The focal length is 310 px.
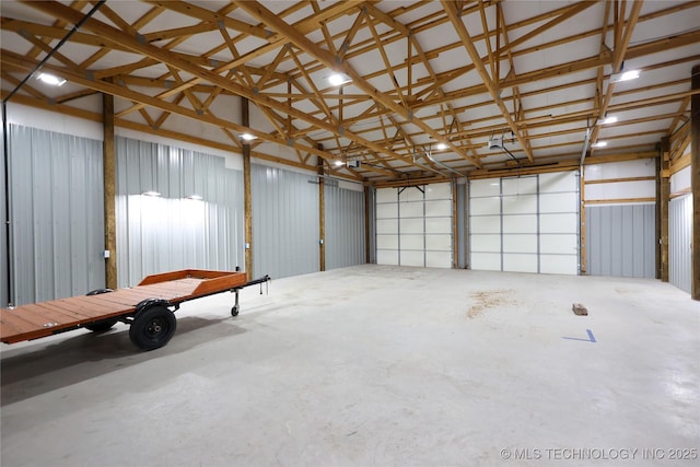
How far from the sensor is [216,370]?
4117 millimetres

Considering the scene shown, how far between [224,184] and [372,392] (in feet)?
29.8

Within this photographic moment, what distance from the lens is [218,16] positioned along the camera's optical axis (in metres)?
5.24

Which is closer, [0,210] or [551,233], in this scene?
[0,210]

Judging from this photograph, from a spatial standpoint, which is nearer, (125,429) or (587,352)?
(125,429)

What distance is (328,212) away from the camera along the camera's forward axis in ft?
50.1

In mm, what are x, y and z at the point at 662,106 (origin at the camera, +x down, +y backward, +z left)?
(-3802, -9414, -9356)

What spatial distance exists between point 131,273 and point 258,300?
133 inches

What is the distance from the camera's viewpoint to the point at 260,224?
1183 centimetres

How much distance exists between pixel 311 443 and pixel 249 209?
956cm

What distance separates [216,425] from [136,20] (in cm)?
691

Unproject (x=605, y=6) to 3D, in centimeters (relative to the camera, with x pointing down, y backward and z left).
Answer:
(-431, -596, -484)

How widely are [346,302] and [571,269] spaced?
10680 millimetres

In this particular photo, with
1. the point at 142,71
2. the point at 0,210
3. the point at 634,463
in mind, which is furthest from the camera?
the point at 142,71

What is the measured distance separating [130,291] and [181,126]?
5.70 metres

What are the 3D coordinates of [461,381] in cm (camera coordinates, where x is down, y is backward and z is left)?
(177, -376, -133)

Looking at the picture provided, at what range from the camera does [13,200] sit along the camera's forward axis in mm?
6430

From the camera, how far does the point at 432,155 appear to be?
14125 mm

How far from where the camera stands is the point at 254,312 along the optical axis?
23.2ft

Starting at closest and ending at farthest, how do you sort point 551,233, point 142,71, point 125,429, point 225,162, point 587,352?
1. point 125,429
2. point 587,352
3. point 142,71
4. point 225,162
5. point 551,233

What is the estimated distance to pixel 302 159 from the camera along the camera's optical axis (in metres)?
13.9

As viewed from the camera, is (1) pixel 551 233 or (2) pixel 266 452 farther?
(1) pixel 551 233

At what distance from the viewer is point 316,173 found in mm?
14539
